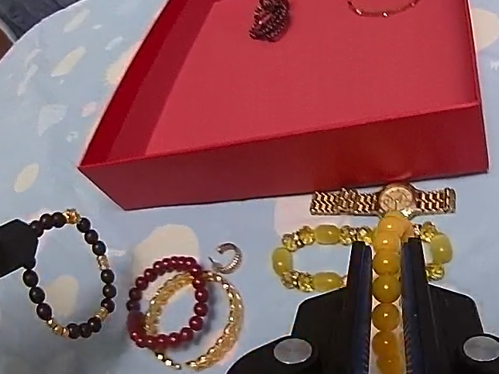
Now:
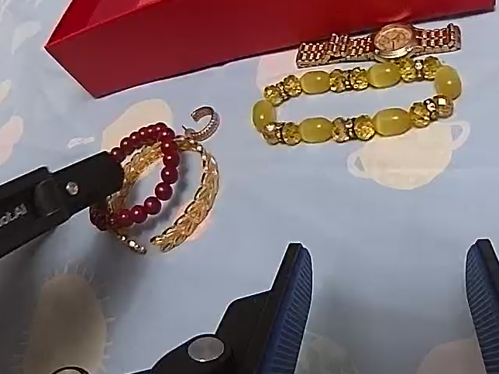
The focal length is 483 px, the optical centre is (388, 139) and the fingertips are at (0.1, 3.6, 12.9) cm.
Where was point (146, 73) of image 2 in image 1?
[173, 198]
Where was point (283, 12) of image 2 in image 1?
[299, 163]
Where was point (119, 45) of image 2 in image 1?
[148, 173]
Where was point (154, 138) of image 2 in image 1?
[184, 269]
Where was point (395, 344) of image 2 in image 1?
out of view
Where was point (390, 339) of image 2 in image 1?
out of view
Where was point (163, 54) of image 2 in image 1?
[188, 185]
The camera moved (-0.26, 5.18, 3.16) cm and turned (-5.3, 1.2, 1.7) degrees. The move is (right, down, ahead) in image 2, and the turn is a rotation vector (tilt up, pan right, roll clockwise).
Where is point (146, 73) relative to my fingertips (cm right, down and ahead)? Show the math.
Same point in image 1: (173, 198)
Lens distortion: too large to triangulate
Estimated depth ≈ 23.9 cm
Right of the camera ≈ -13.3 cm
Down from the camera ≈ -3.6 cm
From the fingertips = (right, down, depth) − fingertips = (-13.3, -3.6, 23.9) − (0.1, 3.6, 12.9) = (-13.4, -7.2, 11.0) cm
Between the fingers? no
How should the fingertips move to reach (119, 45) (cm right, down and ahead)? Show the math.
Same point in image 1: (148, 173)
Lens distortion: too large to triangulate
Estimated depth ≈ 21.9 cm
Right of the camera ≈ -13.9 cm
Down from the camera ≈ -4.9 cm
From the fingertips = (right, down, depth) − fingertips = (-13.9, -4.9, 21.9) − (0.1, 3.6, 12.9) = (-14.0, -8.5, 9.0) cm
Between the fingers? no
